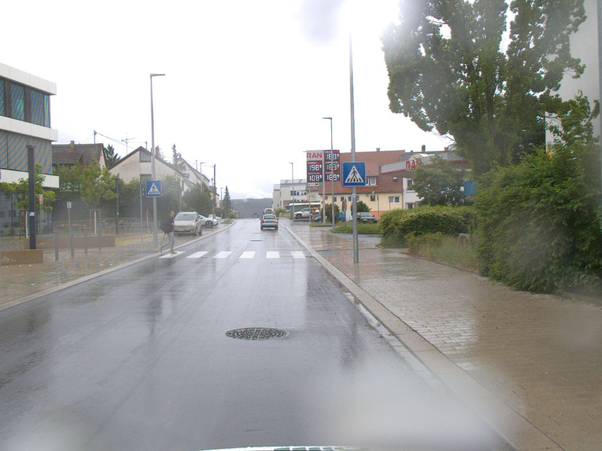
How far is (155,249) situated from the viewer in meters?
24.5

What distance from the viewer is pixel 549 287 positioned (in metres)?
11.0

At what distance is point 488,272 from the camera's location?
14.1m

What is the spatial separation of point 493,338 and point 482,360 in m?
1.16

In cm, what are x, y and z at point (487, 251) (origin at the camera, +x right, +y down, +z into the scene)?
(428, 57, 1401)

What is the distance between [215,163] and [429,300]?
805 inches

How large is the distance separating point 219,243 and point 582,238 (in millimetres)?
21613

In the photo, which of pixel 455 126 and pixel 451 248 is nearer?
pixel 451 248

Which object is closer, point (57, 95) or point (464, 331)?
point (464, 331)

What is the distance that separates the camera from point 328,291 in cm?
1940

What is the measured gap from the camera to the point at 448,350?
693cm

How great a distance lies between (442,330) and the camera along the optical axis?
8024mm

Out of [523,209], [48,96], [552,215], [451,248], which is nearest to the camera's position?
[552,215]

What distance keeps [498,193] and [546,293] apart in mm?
2951

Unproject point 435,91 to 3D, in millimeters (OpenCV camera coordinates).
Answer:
(4709, -4503, 21400)

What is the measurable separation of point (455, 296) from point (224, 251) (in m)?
16.0

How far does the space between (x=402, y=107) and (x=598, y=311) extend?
14.2 meters

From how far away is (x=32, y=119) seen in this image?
54.2m

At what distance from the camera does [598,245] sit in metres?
10.00

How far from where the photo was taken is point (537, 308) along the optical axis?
923 centimetres

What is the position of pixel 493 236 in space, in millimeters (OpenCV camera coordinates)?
(4225, 232, 13449)

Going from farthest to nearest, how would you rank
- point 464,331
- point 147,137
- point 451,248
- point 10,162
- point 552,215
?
point 10,162, point 147,137, point 451,248, point 552,215, point 464,331
